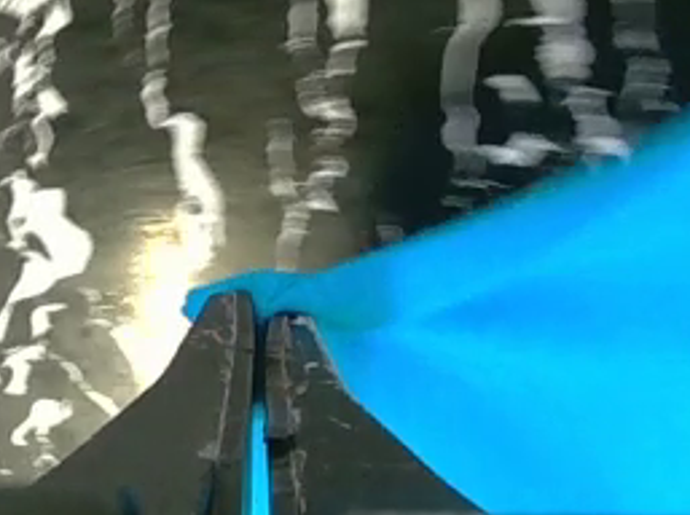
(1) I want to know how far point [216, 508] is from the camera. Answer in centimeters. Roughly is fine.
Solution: 8 centimeters
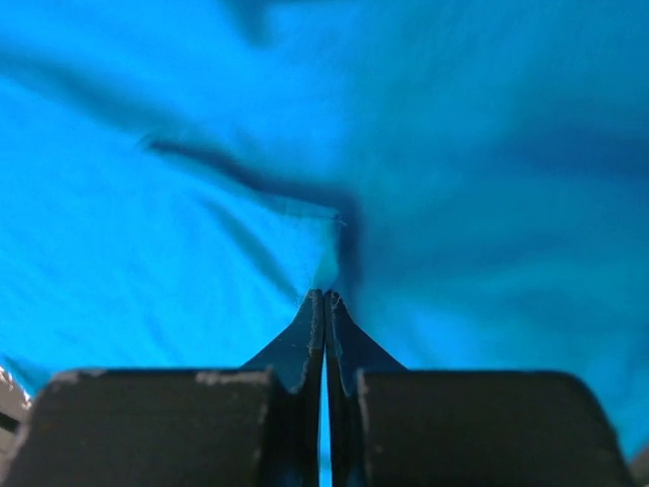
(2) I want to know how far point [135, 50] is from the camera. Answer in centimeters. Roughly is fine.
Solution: 14 centimeters
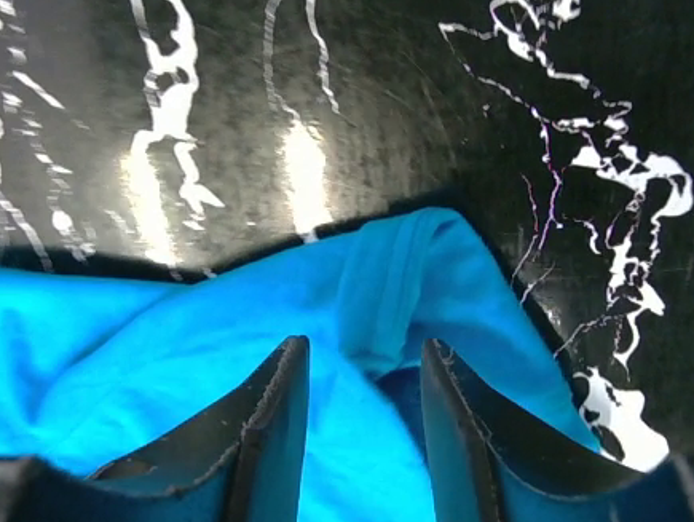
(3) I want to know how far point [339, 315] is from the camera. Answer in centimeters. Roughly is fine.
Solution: 18 centimeters
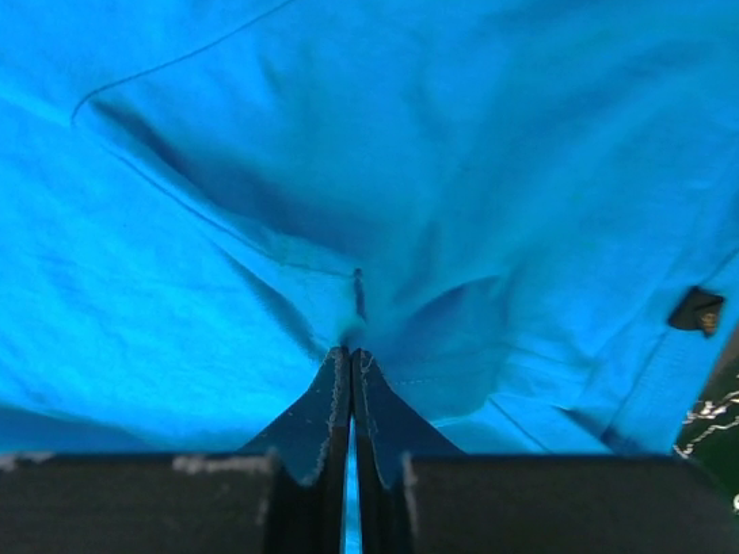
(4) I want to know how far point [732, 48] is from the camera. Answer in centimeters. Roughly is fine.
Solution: 14 centimeters
